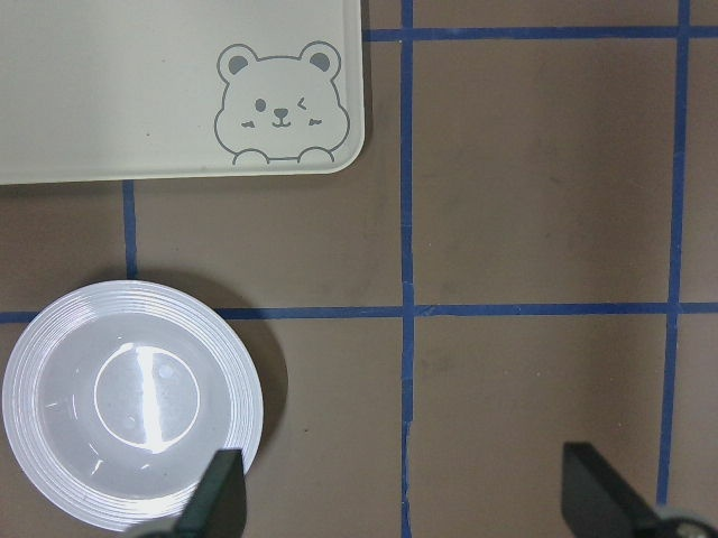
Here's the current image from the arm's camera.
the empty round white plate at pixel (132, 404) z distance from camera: 47.0 centimetres
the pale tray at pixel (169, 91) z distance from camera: 44.4 centimetres
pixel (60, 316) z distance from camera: 43.7 centimetres
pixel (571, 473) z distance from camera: 14.0 centimetres
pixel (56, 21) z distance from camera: 43.9 centimetres
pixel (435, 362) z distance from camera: 47.0 centimetres
